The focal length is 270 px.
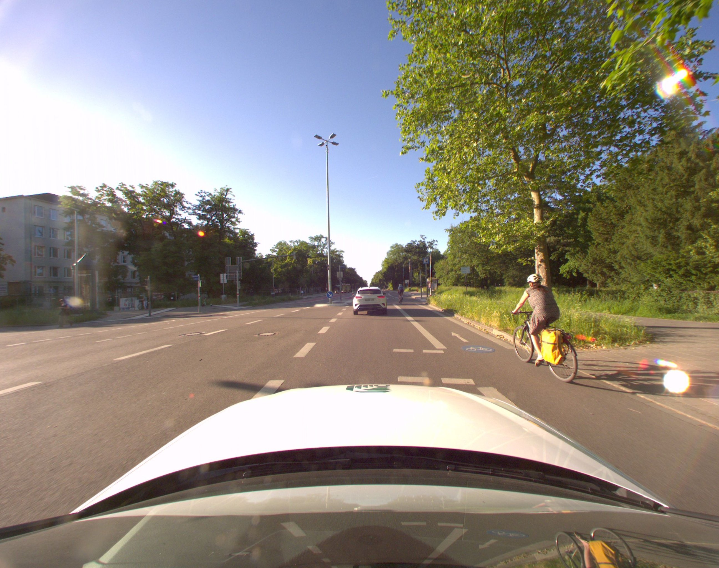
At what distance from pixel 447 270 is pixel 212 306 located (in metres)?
54.6

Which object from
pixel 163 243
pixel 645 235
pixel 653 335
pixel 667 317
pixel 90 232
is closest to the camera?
pixel 653 335

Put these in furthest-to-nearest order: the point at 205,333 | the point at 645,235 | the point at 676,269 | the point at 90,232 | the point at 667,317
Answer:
the point at 90,232 > the point at 645,235 > the point at 676,269 > the point at 667,317 > the point at 205,333

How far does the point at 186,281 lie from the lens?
36627 mm

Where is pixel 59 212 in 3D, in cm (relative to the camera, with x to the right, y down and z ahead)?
(-5219, -1184, 4602)

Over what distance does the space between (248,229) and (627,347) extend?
5902cm

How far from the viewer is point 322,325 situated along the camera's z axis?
10461 mm

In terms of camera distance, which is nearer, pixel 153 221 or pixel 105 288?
pixel 153 221

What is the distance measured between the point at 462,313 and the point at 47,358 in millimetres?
13335

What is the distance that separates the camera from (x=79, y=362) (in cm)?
587

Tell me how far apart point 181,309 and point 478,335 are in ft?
103

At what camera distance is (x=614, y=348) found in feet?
19.5

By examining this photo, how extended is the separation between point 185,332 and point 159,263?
34.8 metres

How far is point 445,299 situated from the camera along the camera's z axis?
1675 cm

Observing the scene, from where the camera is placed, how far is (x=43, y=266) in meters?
44.1

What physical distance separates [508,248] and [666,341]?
452cm

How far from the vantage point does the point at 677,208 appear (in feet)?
71.1

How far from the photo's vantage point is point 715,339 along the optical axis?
616 centimetres

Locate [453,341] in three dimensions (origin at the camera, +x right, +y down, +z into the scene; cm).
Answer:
(240, 156, 724)

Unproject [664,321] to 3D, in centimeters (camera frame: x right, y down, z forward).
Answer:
(1032, 131, 925)

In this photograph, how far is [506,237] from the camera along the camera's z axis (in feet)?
30.7

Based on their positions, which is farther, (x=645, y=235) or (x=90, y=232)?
(x=90, y=232)

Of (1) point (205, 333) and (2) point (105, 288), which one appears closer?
(1) point (205, 333)
